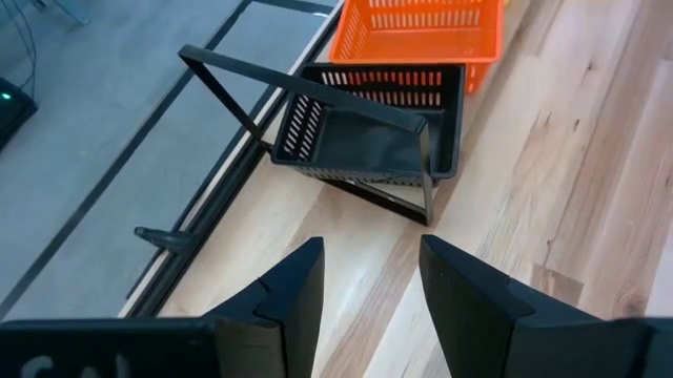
the red-orange basket at (395, 32) from gripper fingertips: 36.3 cm
forward reach from the fingertips to the black basket at (328, 137): 26.3 cm
the black basket at (328, 137) lateral position vs fingertips: 2.3 cm left
